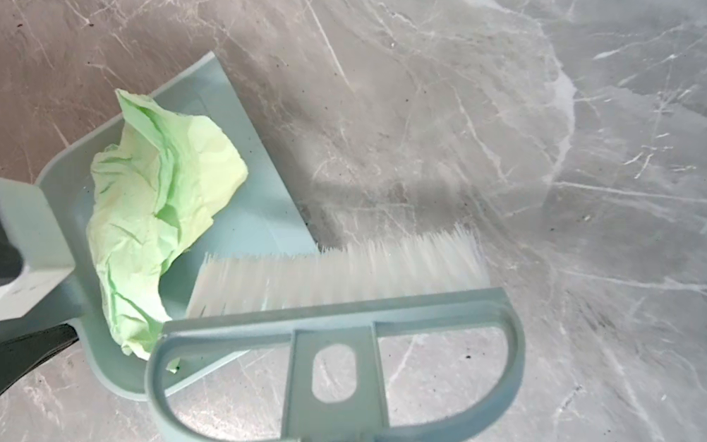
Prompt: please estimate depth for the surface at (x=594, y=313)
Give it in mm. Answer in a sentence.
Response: The z-distance from the camera to the surface at (x=594, y=313) is 219mm.

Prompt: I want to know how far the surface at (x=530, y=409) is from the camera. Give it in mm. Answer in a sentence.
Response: Along the camera's viewing axis, the surface at (x=530, y=409) is 218mm out.

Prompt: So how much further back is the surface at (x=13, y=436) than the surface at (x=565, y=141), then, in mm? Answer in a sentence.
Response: Depth-wise, the surface at (x=13, y=436) exceeds the surface at (x=565, y=141) by 38mm.

